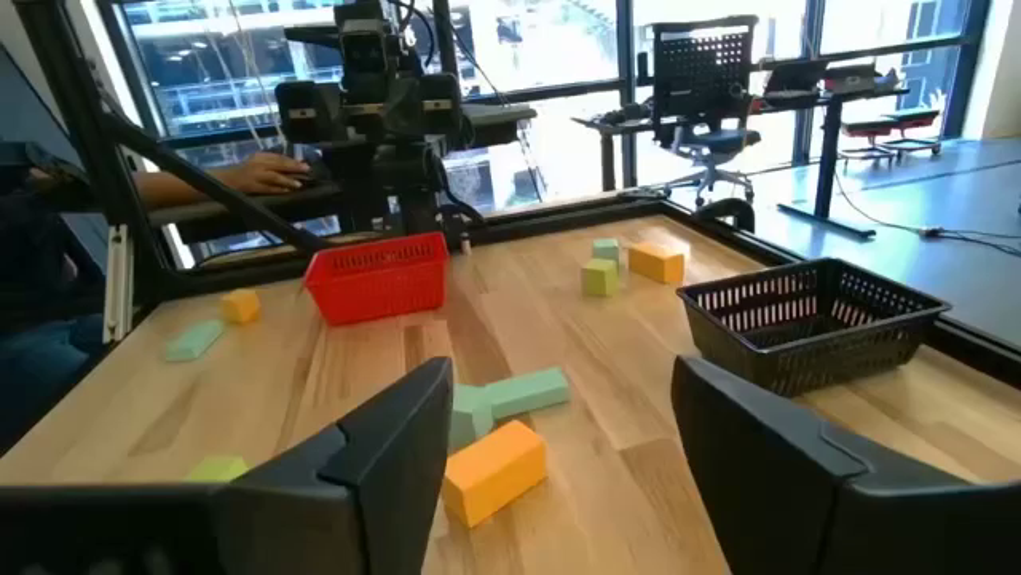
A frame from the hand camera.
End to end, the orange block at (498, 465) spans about 6.6 centimetres.
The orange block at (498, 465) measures 3.9 centimetres across.
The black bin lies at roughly 45.9 centimetres from the camera.
